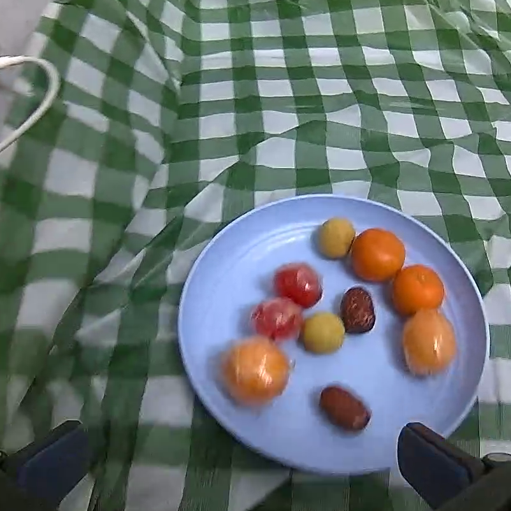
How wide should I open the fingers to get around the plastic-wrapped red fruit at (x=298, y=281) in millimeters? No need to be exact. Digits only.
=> 33
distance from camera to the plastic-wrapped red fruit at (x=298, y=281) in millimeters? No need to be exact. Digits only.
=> 299
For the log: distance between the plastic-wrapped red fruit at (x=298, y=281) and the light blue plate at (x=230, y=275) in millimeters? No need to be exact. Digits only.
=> 49
